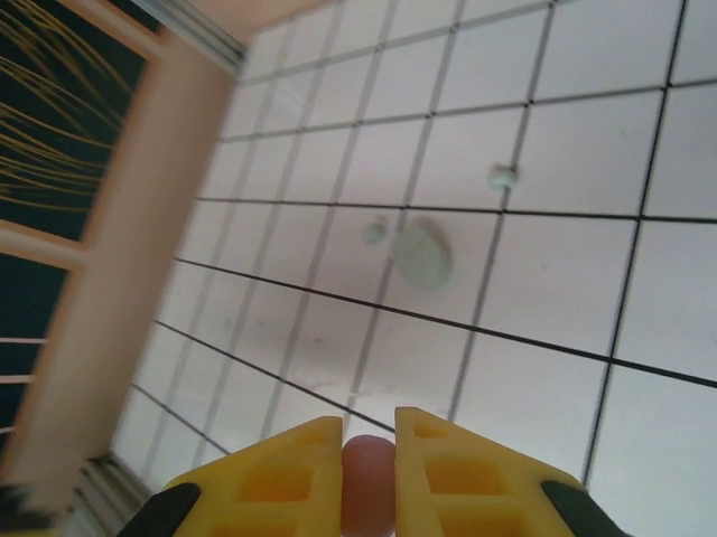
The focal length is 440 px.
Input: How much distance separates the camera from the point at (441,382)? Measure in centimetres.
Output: 36.0 cm
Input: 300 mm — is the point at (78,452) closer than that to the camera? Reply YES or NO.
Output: NO
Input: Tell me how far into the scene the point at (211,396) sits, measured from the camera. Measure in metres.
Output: 0.542 m
